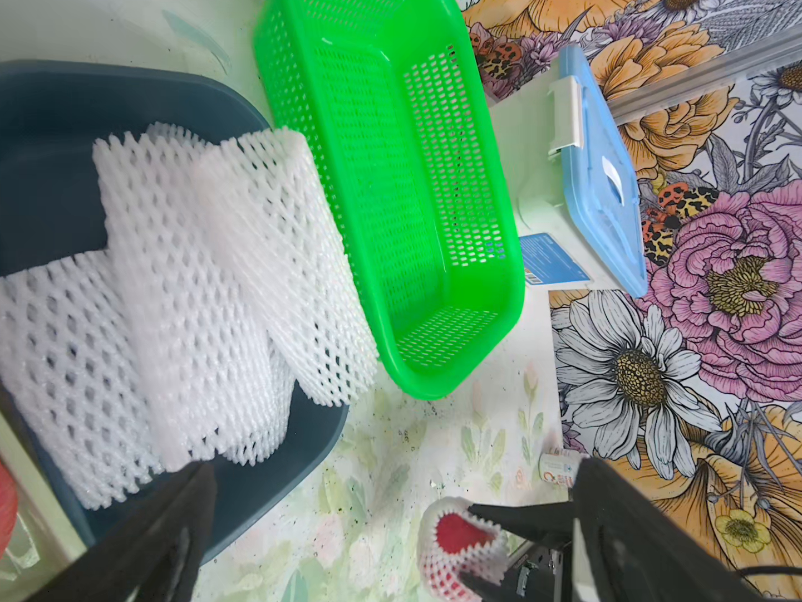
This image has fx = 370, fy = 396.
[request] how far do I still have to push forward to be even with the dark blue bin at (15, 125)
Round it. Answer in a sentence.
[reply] In the pointing direction, the distance still to close between the jaws and the dark blue bin at (15, 125) is 0.14 meters.
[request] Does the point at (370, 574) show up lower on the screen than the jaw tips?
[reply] Yes.
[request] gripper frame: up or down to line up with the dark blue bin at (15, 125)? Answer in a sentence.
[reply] In the gripper frame, pointing straight at the dark blue bin at (15, 125) requires the gripper to move up.
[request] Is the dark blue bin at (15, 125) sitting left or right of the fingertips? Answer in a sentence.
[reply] Relative to the end effector, the dark blue bin at (15, 125) falls on the left.
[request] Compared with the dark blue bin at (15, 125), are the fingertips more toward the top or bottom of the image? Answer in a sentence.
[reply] The fingertips are nearer the bottom of the image than the dark blue bin at (15, 125).
